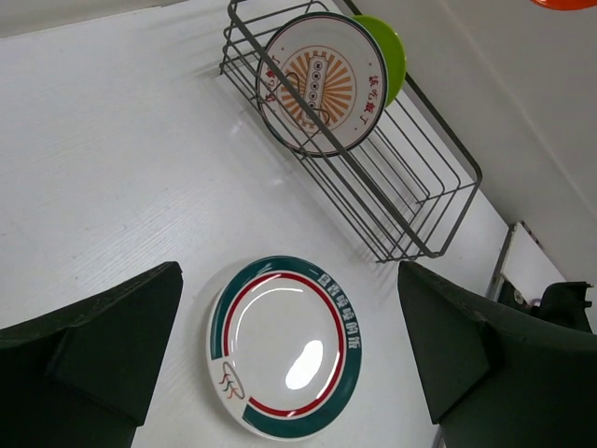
If I'm looking through this camera, how far away is the spot at pixel <331, 331>, in inches? A rough figure will do.

18 inches

If I'm looking through this camera, how far away is the spot at pixel <34, 431>, in inches? A rough figure will do.

3 inches

If I'm looking through this camera, how far away is the spot at pixel <515, 319>, in inches? A rough figure will do.

3 inches

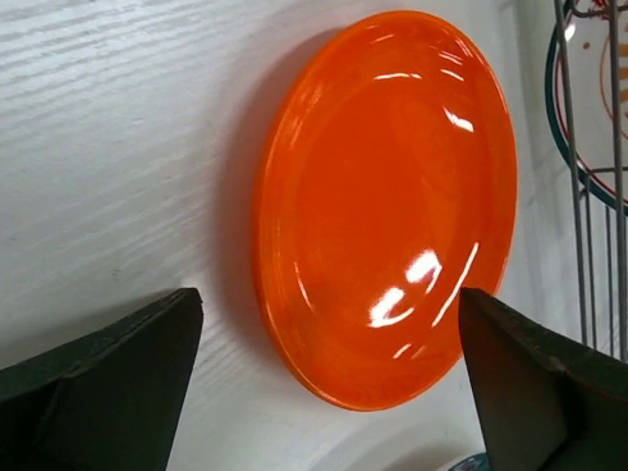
If I'm looking through this camera, how far away is the spot at pixel <78, 277>, in inches? A rough figure will do.

5 inches

If I'm looking through this camera, how far away is the spot at pixel <166, 379>, in inches? A rough figure will do.

5 inches

If I'm looking through this camera, how far away is the spot at pixel <28, 447>, in inches? A rough figure will do.

3 inches

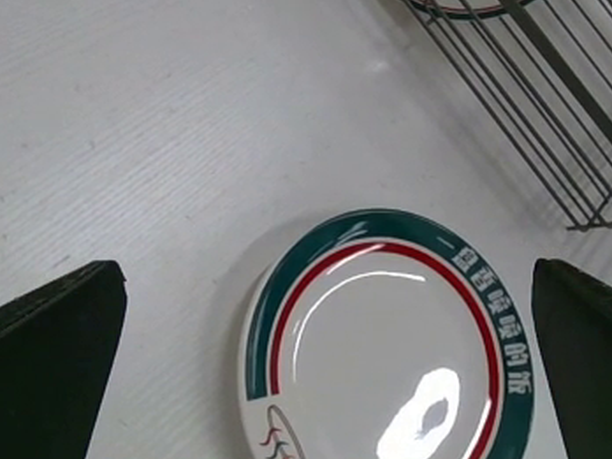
If I'm looking through this camera, how far away is the spot at pixel <394, 322>, in inches? A rough figure will do.

17 inches

If I'm looking through this camera, how far away is the spot at pixel <190, 80>, in inches? A rough figure will do.

16 inches

If I'm looking through this camera, how far away is the spot at pixel <306, 424>, in inches? A rough figure will do.

15 inches

